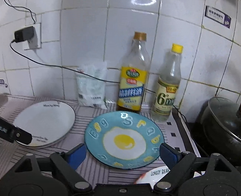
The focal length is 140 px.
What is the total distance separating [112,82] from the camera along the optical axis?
434 mm

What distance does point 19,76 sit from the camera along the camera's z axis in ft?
1.500

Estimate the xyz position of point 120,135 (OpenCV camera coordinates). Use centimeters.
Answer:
(0.1, 9.8, 35.3)

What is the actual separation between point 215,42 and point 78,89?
19.71 inches

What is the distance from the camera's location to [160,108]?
1.340 ft

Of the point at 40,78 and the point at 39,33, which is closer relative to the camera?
the point at 39,33

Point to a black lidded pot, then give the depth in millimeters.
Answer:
[232,129], 268 millimeters

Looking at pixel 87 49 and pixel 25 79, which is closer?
pixel 87 49

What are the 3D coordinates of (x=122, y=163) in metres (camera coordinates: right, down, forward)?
(0.004, 0.139, 0.269)

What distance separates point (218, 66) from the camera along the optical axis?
0.415 meters

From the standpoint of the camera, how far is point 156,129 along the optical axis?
0.356m

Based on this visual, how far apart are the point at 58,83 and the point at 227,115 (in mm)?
577

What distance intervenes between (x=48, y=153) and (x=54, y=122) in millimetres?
98

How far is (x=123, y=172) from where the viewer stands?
260 mm

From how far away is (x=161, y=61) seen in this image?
42.5 centimetres

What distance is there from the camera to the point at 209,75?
0.435 metres

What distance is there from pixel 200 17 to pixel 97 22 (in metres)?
0.327

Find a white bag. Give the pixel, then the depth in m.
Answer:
(92,85), 0.419 m

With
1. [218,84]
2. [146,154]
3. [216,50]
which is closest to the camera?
[146,154]
